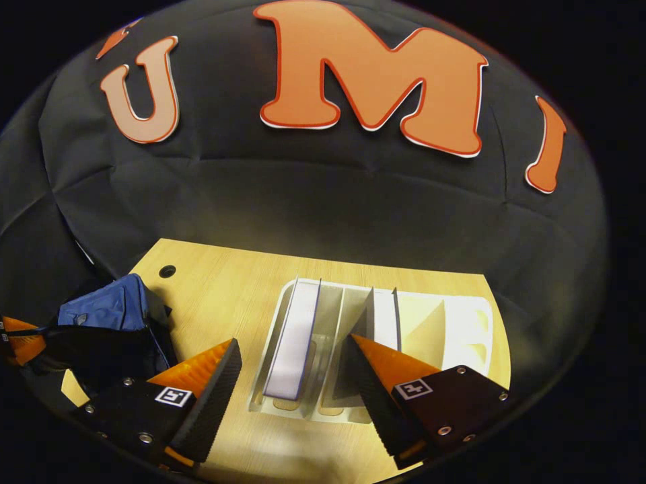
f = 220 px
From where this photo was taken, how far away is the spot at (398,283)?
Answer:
52.3cm.
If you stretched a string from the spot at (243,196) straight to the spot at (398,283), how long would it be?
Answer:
43.8cm.
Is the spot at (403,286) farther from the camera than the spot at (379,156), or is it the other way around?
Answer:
The spot at (403,286).
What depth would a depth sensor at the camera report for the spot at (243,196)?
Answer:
41.2cm.
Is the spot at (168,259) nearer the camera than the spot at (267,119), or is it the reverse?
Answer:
The spot at (267,119).
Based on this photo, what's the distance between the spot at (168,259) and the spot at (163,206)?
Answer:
18.5cm.
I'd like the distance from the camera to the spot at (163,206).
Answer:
43.1cm.
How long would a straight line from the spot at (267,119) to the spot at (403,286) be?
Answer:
50.5cm.
